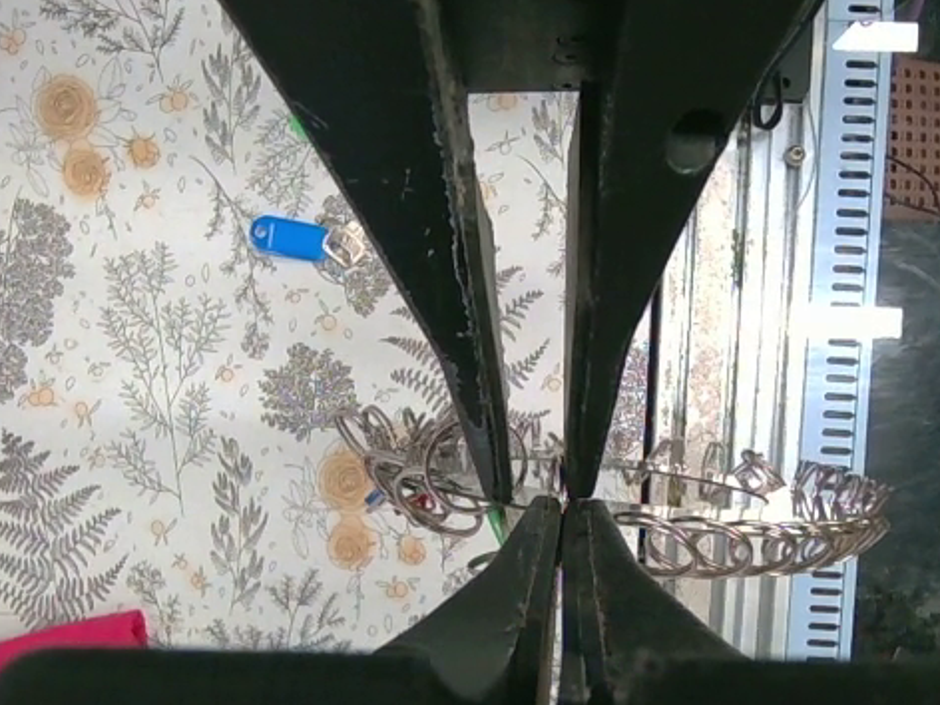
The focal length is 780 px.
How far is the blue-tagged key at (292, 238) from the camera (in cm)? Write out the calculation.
True size ≈ 4.2 cm
Endpoints: (252, 232), (322, 244)
Size in pixels = √((322 − 252)² + (244 − 232)²) = 71 px
Depth = focal length × true size / size in pixels = 780 × 4.2 / 71 = 46.1 cm
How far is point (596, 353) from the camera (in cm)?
12.1
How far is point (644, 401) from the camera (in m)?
0.476
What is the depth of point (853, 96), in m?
0.462
